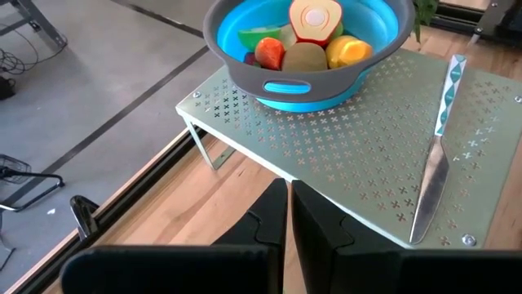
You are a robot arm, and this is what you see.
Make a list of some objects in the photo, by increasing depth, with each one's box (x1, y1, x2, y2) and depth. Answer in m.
silver knife: [409, 55, 467, 244], 0.227 m
perforated metal rack: [177, 50, 522, 248], 0.247 m
yellow toy pepper: [325, 35, 373, 69], 0.249 m
blue gray colander: [204, 0, 415, 112], 0.264 m
brown toy kiwi: [281, 42, 328, 72], 0.265 m
red toy tomato: [254, 38, 285, 70], 0.268 m
green toy vegetable: [238, 27, 281, 51], 0.284 m

